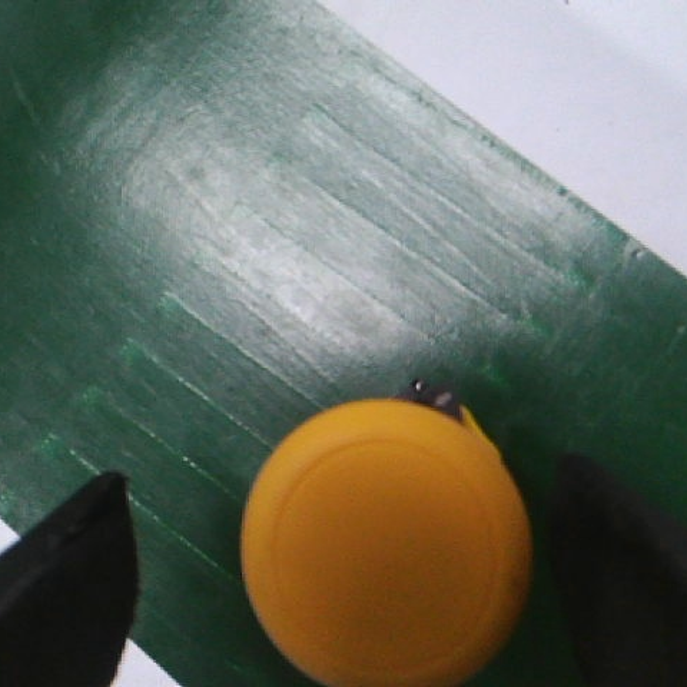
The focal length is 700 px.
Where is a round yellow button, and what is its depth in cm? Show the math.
Location: (385, 540)
Endpoints: (242, 543), (530, 543)
Size in the image = 530 - 242 = 288 px
Physical size ≈ 4.5 cm
Distance = focal length · physical size / size in the image = 700 · 4.5 / 288 = 10.9 cm
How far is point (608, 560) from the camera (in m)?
0.093
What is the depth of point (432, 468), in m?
0.107
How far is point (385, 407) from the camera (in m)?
0.113
